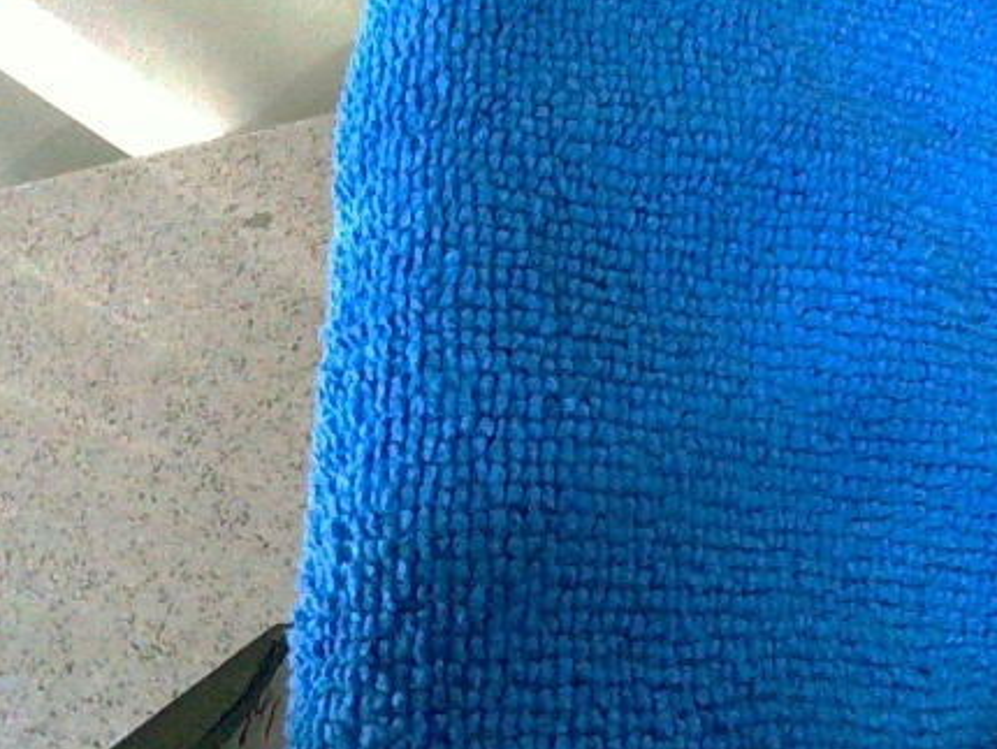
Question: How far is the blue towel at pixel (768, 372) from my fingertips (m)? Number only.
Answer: 0.034

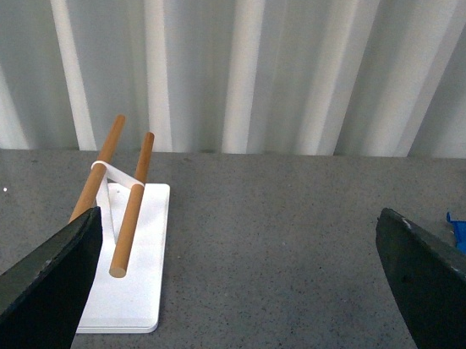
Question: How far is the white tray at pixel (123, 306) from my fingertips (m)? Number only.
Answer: 0.340

